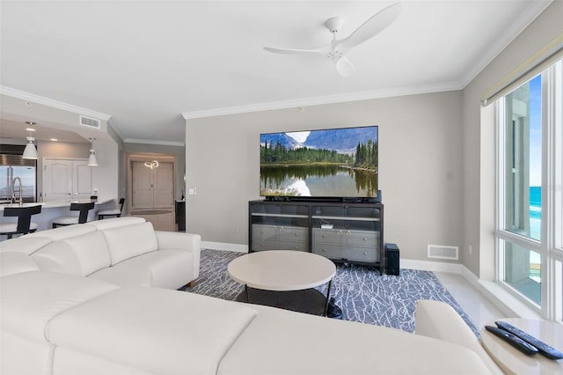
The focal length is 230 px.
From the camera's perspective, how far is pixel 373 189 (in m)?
3.29

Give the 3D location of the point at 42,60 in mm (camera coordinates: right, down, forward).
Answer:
(-2673, -1422, 2594)

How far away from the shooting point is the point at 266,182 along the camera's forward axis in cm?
387

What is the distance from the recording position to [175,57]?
2.56m

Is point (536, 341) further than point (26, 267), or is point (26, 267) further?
point (26, 267)

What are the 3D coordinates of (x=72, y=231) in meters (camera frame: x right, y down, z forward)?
(-1.96, 0.41, 2.17)

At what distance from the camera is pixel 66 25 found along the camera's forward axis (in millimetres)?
2029

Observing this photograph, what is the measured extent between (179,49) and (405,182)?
132 inches

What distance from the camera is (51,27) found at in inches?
81.0

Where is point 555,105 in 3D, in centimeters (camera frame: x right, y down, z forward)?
(219, -66, 185)

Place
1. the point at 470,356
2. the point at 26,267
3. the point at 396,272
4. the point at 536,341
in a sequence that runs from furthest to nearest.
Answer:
the point at 396,272 → the point at 26,267 → the point at 536,341 → the point at 470,356

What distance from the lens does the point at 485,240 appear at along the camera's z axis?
270cm

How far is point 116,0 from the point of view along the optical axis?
1.76 metres

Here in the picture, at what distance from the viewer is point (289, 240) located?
3.53m

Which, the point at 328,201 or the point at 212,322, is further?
the point at 328,201

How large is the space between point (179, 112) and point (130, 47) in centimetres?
220

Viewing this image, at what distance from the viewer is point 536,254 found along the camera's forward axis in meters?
2.08

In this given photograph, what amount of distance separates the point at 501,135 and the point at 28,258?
4.14 meters

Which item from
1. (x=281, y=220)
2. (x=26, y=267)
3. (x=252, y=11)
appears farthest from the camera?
(x=281, y=220)

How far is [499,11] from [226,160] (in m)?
3.84

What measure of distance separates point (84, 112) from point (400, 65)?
5375 mm

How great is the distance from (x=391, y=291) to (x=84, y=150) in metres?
8.41

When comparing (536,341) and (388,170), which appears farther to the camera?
(388,170)
